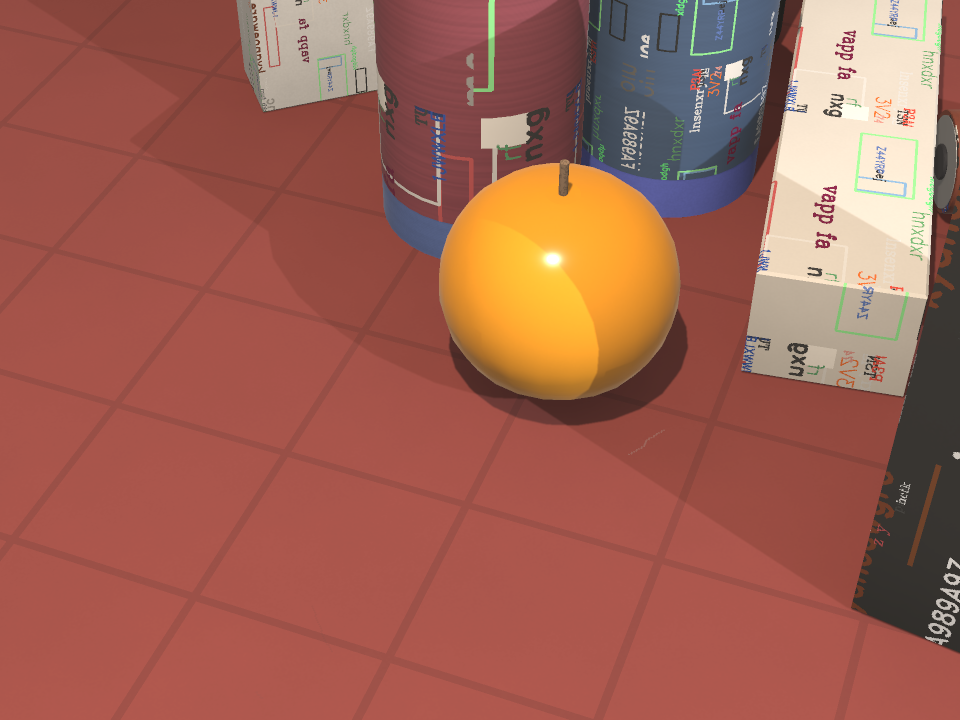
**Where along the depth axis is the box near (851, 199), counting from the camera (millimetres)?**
Around 462 millimeters.

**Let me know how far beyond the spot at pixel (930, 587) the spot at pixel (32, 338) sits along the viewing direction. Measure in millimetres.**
Around 92 millimeters.

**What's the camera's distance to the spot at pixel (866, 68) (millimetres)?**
Around 511 millimeters.

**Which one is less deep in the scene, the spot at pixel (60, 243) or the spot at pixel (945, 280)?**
The spot at pixel (945, 280).

